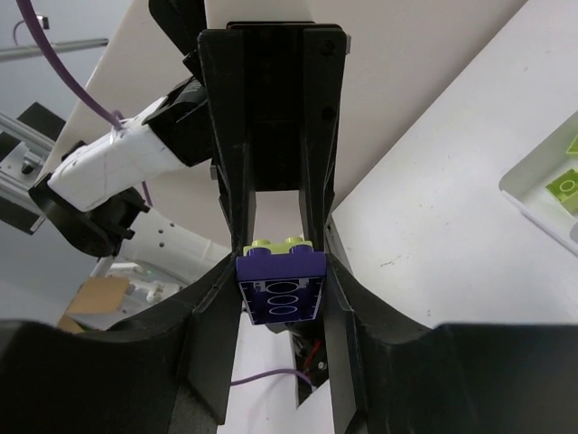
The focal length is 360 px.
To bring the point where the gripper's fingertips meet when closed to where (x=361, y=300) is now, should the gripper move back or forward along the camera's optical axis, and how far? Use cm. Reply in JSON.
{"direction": "back", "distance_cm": 5.7}

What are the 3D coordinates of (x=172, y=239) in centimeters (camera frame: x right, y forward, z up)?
(-16.7, 47.8, -3.3)

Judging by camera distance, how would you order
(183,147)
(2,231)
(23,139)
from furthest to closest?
1. (2,231)
2. (23,139)
3. (183,147)

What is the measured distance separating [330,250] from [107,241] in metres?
0.422

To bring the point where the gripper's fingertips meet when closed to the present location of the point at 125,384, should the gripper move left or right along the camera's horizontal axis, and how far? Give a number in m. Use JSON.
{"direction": "left", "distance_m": 0.020}

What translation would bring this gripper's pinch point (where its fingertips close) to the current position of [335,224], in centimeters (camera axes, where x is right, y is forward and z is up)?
(8.9, 62.0, -0.3)

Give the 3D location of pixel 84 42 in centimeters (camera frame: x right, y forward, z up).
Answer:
(-85.2, 140.5, 68.7)

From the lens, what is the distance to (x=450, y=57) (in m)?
0.691

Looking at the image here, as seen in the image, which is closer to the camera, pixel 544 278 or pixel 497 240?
pixel 544 278

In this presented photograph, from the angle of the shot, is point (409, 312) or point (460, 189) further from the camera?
point (460, 189)

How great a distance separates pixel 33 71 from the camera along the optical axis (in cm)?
155.1

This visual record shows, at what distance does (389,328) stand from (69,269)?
2.503 metres

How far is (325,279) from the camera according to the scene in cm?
12.7

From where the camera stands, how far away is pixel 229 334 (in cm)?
11.4

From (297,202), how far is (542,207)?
0.506 m

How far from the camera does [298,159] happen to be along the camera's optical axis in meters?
0.192

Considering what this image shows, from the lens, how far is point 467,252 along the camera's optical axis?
0.441 metres

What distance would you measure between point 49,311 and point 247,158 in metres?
2.597

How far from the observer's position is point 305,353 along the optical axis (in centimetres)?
58.5

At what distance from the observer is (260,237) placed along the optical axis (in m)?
0.853

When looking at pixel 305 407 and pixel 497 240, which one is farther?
pixel 305 407

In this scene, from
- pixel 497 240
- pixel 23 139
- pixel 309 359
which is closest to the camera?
pixel 497 240

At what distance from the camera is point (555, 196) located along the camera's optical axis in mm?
357

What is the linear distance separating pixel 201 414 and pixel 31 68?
198.5 centimetres

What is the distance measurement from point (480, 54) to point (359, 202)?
1.185 feet

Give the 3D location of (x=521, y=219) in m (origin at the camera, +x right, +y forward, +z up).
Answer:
(0.258, 0.404, -0.006)

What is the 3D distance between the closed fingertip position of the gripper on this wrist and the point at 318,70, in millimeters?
97
